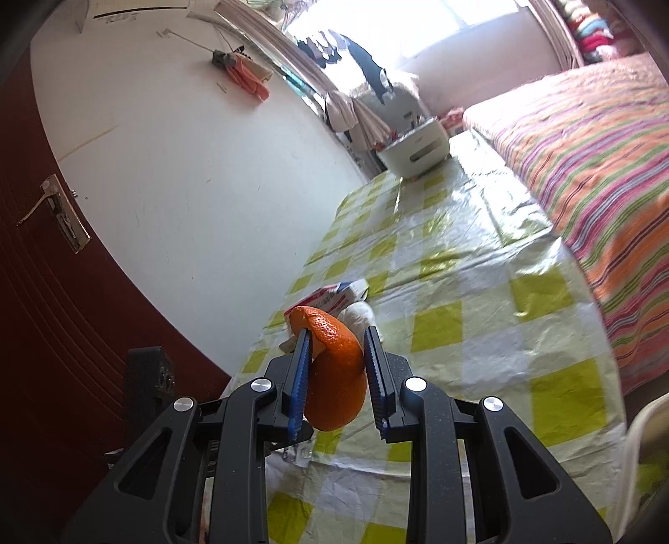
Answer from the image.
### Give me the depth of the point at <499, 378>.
156 millimetres

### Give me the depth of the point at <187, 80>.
748 millimetres

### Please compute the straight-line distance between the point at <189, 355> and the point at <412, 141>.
723 millimetres

